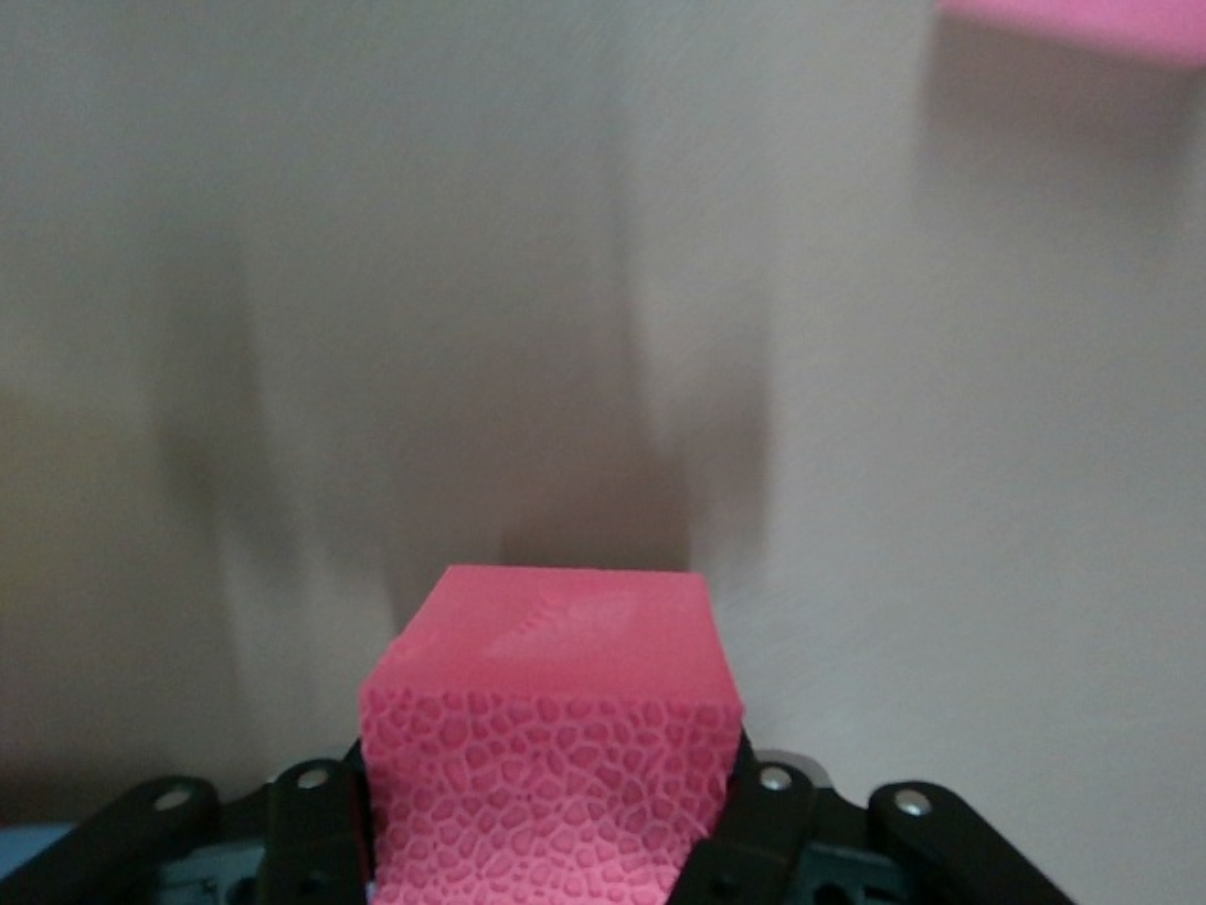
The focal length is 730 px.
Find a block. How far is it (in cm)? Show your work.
Pixel: (551, 715)
Edges: (362, 735), (739, 735)
Size in the image = 739 - 362 = 377 px
Physical size: about 5.9 cm
Distance = focal length * physical size / size in the image = 730 * 5.9 / 377 = 11.4 cm
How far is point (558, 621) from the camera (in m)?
0.138
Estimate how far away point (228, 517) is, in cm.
17.6
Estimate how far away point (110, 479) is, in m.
0.174
